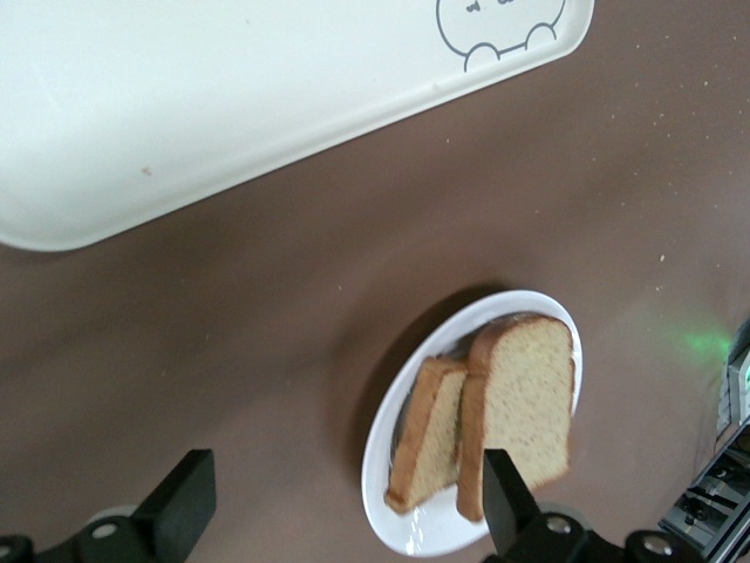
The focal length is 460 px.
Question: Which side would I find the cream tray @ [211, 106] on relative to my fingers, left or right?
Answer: Left

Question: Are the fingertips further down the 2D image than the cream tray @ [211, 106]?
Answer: Yes

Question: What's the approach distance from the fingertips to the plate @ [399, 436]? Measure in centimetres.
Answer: 14 cm

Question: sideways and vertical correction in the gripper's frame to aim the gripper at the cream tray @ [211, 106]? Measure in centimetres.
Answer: Left 7 cm; up 14 cm

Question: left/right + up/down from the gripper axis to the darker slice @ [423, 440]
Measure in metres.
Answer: Right 0.04 m; down 0.05 m

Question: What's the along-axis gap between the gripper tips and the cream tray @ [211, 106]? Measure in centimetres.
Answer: 6 cm

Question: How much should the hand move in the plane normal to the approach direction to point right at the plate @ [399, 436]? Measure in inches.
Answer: Right 1 in; down 2 in

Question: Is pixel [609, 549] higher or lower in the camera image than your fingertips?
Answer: Lower

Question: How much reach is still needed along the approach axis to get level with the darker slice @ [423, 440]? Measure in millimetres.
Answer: 132 mm

